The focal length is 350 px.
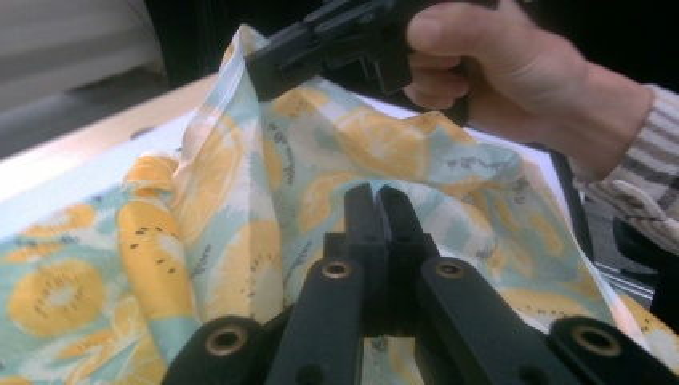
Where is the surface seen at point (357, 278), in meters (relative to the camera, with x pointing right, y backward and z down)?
(0.004, -0.070, 0.017)

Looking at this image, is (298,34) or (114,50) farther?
(114,50)

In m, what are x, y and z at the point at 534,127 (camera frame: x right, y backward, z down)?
(0.124, -0.221, -0.042)

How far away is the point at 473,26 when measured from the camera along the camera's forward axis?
159 millimetres

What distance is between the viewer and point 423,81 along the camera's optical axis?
0.678 ft

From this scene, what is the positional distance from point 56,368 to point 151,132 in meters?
0.28

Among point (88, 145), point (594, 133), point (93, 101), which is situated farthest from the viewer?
point (93, 101)

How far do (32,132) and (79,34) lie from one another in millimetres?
534

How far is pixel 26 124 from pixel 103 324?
1.84m

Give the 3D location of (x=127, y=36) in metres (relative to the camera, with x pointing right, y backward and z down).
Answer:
(-0.888, -1.440, -0.654)

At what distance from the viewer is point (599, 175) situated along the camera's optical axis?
0.23 meters

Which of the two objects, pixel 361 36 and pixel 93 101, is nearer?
pixel 361 36

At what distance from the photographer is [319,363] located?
0.05 m

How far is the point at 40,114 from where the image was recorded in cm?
159.8

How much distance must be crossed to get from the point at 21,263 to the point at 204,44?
1.42 metres

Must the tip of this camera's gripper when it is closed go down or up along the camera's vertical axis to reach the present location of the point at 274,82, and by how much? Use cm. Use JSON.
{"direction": "up", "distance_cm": 6.4}

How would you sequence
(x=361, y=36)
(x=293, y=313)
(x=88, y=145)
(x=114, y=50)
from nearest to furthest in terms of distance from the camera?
(x=293, y=313)
(x=361, y=36)
(x=88, y=145)
(x=114, y=50)

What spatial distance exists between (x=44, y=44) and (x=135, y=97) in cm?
61.3

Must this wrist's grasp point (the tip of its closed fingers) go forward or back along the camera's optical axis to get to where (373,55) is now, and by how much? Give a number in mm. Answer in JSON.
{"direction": "forward", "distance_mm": 64}

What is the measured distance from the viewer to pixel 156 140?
411mm

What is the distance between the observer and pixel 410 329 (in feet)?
0.26

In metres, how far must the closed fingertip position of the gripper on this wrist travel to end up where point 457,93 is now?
0.13

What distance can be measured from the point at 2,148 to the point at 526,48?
6.283ft

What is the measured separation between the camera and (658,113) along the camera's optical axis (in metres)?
0.20

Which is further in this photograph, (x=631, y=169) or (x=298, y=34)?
(x=631, y=169)

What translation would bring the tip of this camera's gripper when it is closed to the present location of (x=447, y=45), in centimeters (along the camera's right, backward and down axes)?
(4.1, -4.8, -7.6)

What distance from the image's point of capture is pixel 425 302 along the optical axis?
2.71 inches
